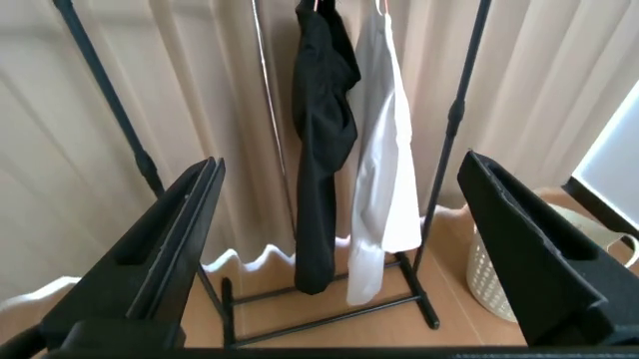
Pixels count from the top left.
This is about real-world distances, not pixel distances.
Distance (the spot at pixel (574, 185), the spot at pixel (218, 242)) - 1.69 m
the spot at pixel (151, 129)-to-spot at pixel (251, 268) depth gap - 0.53 m
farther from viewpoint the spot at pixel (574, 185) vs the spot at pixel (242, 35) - the spot at pixel (574, 185)
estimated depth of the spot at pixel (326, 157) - 0.61 m
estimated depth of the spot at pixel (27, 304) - 1.28 m
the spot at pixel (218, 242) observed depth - 1.32 m
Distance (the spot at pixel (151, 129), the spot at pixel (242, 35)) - 0.37 m
